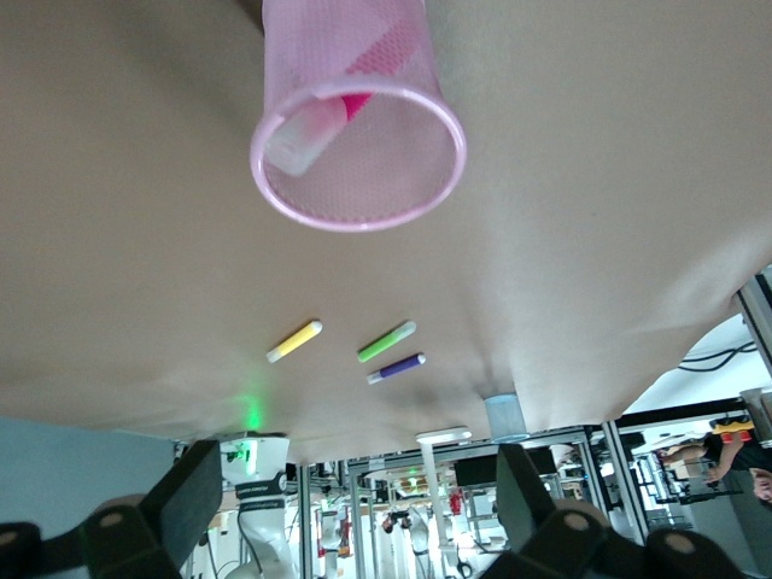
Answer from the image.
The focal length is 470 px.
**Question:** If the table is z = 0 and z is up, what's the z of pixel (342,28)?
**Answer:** It's 0.069 metres up.

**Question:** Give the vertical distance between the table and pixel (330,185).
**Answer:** Its height is 0.073 metres.

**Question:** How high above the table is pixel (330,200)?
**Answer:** It's 0.082 metres up.

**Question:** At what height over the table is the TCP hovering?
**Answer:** The tips are 0.212 metres up.

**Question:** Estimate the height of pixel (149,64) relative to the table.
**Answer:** Its height is 0.000 metres.

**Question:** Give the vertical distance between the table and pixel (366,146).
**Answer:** Its height is 0.048 metres.

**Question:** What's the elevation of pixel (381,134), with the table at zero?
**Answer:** It's 0.043 metres up.

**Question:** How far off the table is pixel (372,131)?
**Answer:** Its height is 0.039 metres.

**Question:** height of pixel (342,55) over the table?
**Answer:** It's 0.083 metres up.

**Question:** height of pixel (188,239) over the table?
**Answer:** It's 0.000 metres up.

